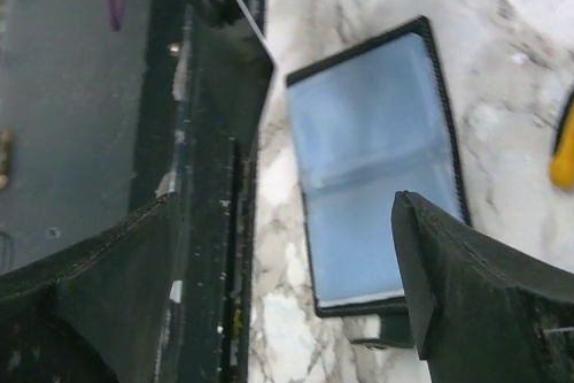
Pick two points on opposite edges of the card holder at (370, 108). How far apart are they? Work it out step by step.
True size ≈ 15.9 cm
Edges: (363, 42), (398, 309)
Size in the image = √((398 − 363)² + (309 − 42)²) = 269 px
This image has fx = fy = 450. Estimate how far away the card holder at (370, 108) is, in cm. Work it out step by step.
Depth = focal length × true size / size in the image = 450 × 15.9 / 269 = 26.6 cm
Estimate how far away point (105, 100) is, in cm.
46.3
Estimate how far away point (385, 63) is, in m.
0.27
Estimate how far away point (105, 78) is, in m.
0.47
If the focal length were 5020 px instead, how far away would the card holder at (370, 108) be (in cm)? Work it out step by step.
Depth = focal length × true size / size in the image = 5020 × 15.9 / 269 = 296.7 cm
